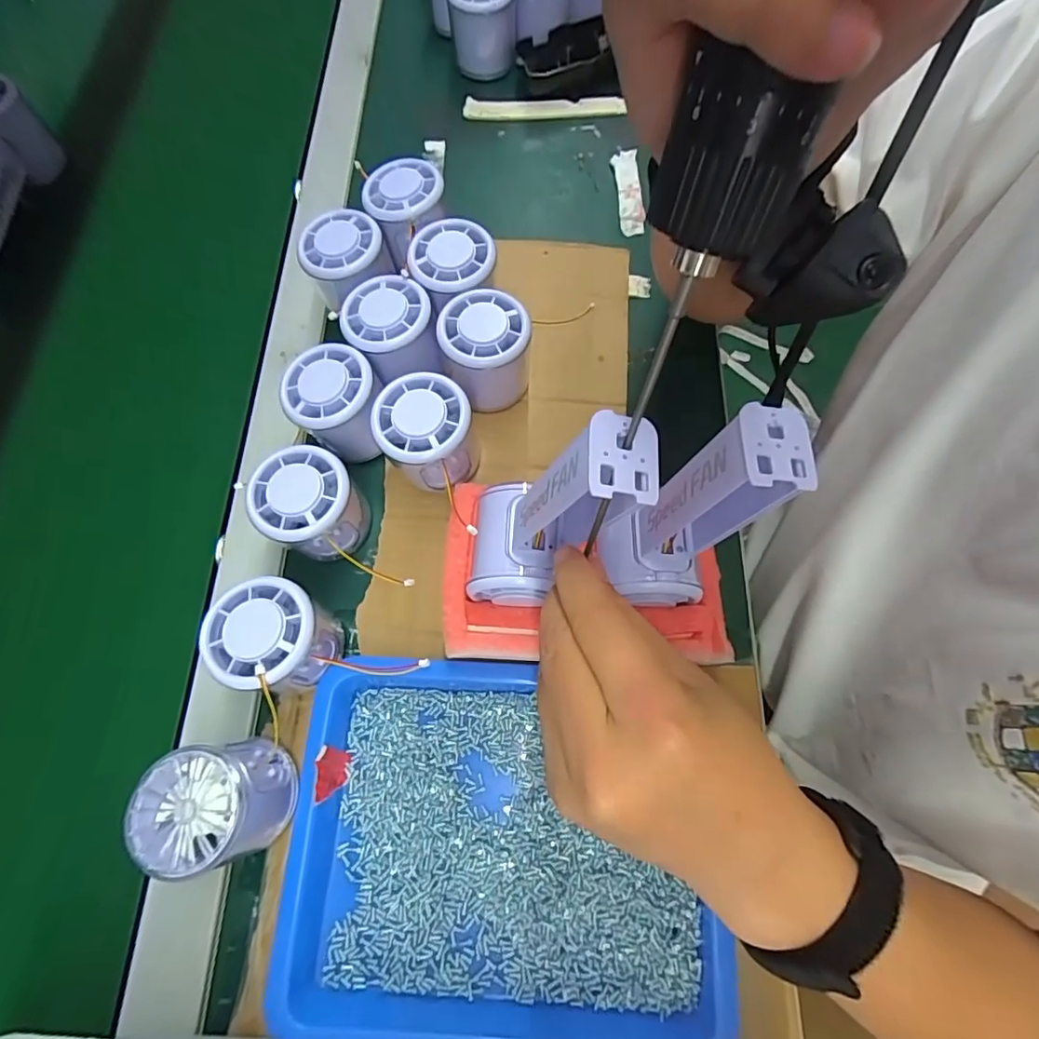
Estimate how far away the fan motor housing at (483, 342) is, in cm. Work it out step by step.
Endpoints: (483, 288), (483, 413)
Physical span ≈ 8.2 cm
Span in the image = 413 - 288 = 125 px
Focal length ≈ 530 px
Depth = focal length × physical span / span in the image = 530 × 8.2 / 125 = 34.8 cm
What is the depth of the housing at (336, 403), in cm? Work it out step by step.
Endpoints: (346, 345), (346, 462)
Physical span ≈ 7.5 cm
Span in the image = 462 - 345 = 117 px
Depth = focal length × physical span / span in the image = 530 × 7.5 / 117 = 34.0 cm
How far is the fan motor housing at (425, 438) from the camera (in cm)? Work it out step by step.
Endpoints: (424, 372), (425, 490)
Physical span ≈ 7.3 cm
Span in the image = √((425 - 424)² + (490 - 372)²) = 118 px
Depth = focal length × physical span / span in the image = 530 × 7.3 / 118 = 32.8 cm
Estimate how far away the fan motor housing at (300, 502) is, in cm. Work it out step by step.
Endpoints: (245, 504), (367, 504)
Physical span ≈ 7.4 cm
Span in the image = 367 - 245 = 122 px
Depth = focal length × physical span / span in the image = 530 × 7.4 / 122 = 32.1 cm
